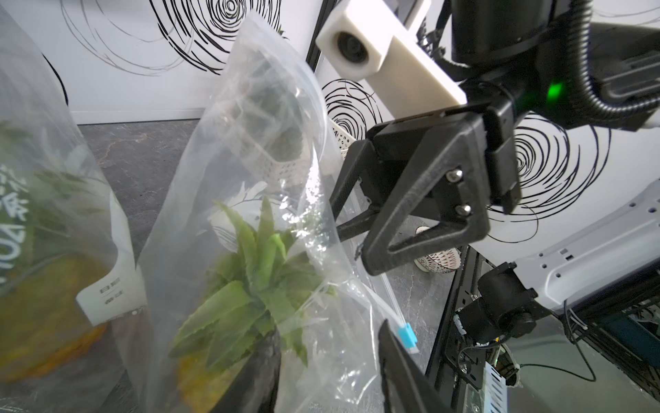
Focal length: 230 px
Measured sideways from the fingers, the position of the bag at (69, 281) is 199 mm left.
The forward distance from the fingertips along the approach axis to the bag at (69, 281) is 72 mm.
